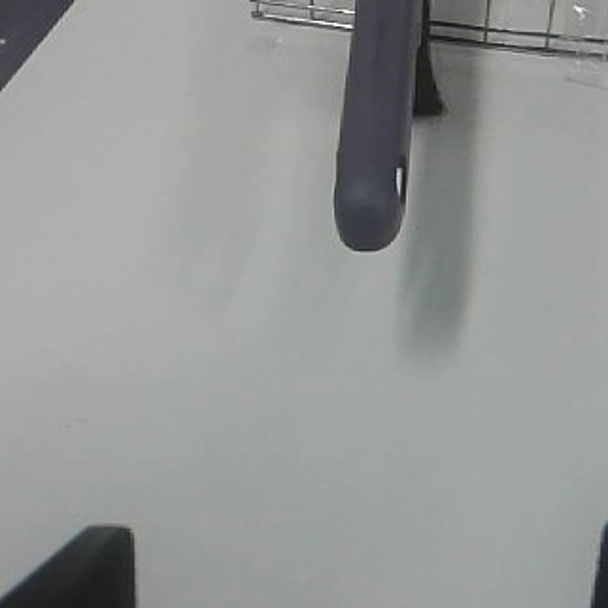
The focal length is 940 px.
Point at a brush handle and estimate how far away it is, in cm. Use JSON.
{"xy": [388, 33], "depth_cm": 35.4}
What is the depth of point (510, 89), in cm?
54.7
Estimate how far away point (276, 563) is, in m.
0.37
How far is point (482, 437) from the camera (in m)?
0.40
